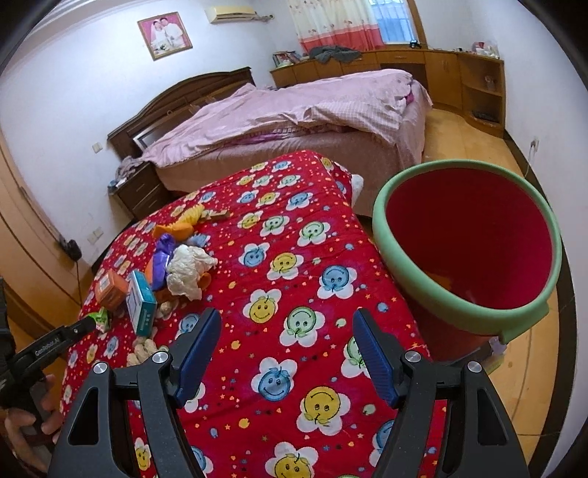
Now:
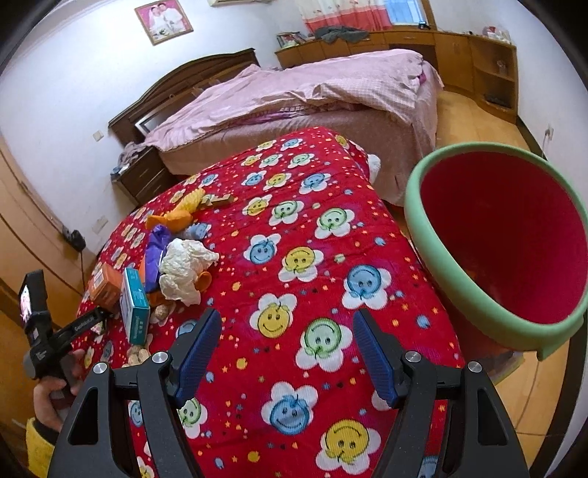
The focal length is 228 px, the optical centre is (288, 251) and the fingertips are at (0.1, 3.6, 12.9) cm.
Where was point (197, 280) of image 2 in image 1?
[199, 279]
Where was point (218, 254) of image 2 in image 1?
[217, 259]
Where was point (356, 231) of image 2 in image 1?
[331, 239]
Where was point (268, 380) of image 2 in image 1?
[257, 357]
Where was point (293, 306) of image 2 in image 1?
[278, 298]
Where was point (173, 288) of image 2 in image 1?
[179, 285]
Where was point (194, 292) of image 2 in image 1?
[196, 288]
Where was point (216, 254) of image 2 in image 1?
[215, 259]
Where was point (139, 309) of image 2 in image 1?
[148, 302]
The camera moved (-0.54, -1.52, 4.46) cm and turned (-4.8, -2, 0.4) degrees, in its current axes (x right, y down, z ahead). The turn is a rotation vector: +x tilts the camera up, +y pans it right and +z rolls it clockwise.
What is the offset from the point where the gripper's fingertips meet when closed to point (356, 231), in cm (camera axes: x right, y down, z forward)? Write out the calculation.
In image 1: (331, 239)
Lens distortion: too large to triangulate
Estimated depth ≈ 18.9 cm
Right of the camera ≈ 5.8 cm
Down from the camera ≈ -1.7 cm
From the fingertips = (right, down, depth) - fingertips = (5.8, -1.7, 18.9) - (0.1, 3.6, 12.9) = (5.7, -5.3, 6.0) cm
Between the fingers? no
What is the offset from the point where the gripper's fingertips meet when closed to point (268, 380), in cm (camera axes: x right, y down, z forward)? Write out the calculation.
In image 1: (257, 357)
Lens distortion: too large to triangulate
Estimated depth ≈ 13.8 cm
Right of the camera ≈ -1.4 cm
Down from the camera ≈ 8.8 cm
From the fingertips = (right, down, depth) - fingertips = (-1.4, 8.8, 13.8) - (0.1, 3.6, 12.9) = (-1.5, 5.2, 0.9) cm
Between the fingers? no
